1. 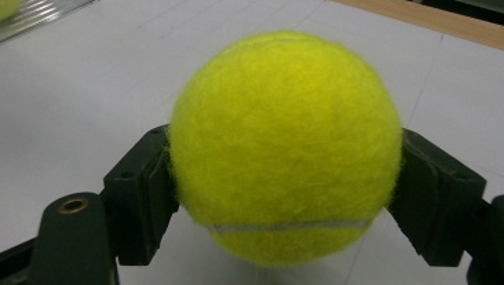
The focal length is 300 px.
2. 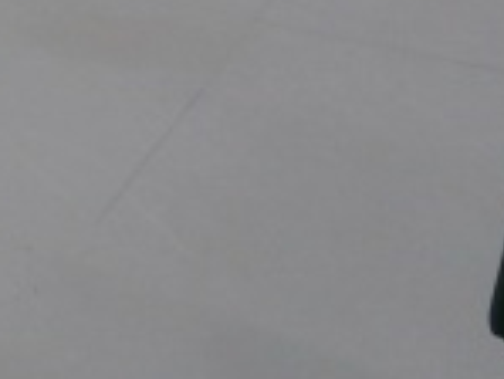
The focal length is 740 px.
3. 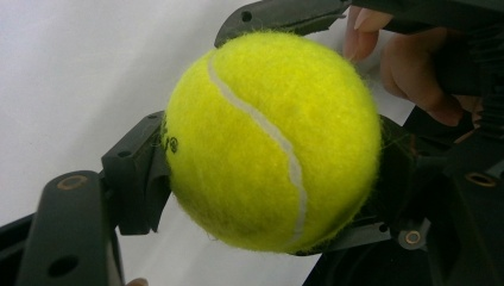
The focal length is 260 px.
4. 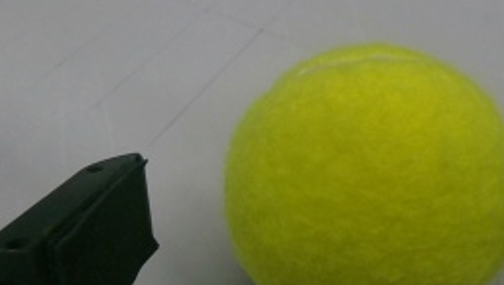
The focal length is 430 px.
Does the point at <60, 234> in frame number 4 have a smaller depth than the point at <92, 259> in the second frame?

yes

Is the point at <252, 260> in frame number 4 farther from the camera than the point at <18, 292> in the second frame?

no

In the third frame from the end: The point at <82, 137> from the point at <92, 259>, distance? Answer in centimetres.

5.4 cm

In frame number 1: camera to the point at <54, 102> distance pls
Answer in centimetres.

20.4 cm

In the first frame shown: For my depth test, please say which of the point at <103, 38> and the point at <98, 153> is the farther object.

the point at <103, 38>

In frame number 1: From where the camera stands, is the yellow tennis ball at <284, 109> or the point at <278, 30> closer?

the yellow tennis ball at <284, 109>

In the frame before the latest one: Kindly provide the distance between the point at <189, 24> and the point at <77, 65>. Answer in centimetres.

6.5 cm

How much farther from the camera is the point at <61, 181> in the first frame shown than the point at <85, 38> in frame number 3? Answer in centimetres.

3.0 cm

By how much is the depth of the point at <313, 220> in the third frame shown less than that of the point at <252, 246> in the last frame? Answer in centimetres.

2.2 cm

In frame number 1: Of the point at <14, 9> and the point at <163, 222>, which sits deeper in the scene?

the point at <14, 9>

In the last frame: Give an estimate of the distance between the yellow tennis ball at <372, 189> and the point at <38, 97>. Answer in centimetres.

14.9 cm

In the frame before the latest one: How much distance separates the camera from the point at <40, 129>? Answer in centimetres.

13.9 cm

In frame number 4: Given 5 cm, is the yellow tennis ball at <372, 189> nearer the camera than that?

no

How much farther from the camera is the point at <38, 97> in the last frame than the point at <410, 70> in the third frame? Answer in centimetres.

4.7 cm

